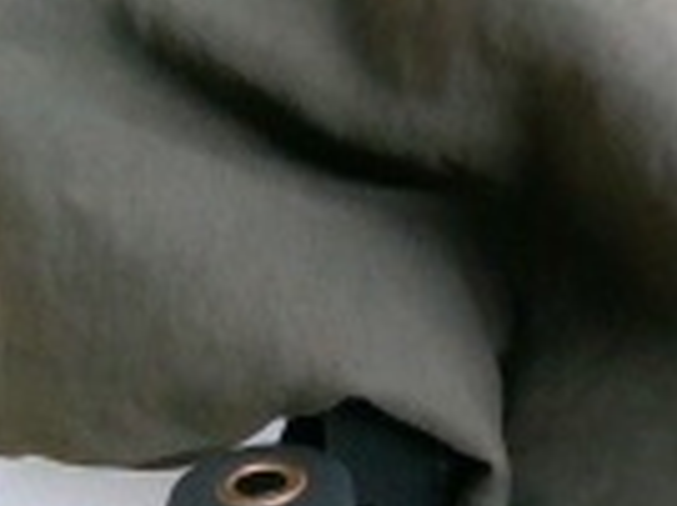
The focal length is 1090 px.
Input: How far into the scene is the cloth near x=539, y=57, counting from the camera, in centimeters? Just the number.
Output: 7.4
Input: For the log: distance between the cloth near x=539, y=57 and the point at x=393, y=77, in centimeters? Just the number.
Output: 1.2
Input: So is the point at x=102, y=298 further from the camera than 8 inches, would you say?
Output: no
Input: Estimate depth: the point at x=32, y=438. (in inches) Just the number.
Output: 3.5
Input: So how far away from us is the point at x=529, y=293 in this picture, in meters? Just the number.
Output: 0.083
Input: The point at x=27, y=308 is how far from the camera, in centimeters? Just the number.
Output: 8.4
